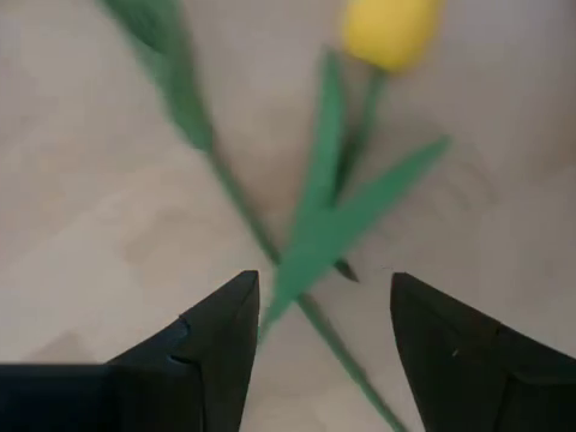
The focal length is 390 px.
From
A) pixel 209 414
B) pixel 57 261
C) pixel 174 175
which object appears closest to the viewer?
pixel 209 414

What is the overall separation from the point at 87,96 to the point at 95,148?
0.93 inches

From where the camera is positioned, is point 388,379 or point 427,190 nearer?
point 427,190

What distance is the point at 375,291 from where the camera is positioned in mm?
180

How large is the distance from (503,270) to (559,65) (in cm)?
8.6

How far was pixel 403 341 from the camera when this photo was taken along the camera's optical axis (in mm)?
94

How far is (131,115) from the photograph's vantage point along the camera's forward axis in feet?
0.581

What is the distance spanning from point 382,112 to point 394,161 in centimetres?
2.1

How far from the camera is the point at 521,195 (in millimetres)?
161

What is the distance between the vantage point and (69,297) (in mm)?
205

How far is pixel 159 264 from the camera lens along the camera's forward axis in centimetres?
19.3

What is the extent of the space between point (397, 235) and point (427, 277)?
0.024 meters

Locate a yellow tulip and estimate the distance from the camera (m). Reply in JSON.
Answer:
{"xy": [391, 30], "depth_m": 0.133}

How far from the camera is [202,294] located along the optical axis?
194 millimetres

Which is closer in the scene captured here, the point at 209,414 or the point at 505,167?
the point at 209,414

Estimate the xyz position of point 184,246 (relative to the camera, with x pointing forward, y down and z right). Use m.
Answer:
(0.189, 0.015, -0.051)

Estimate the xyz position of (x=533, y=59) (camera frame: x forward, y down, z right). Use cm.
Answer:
(14.9, -6.1, 9.5)

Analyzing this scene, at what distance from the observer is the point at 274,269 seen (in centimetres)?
18.5
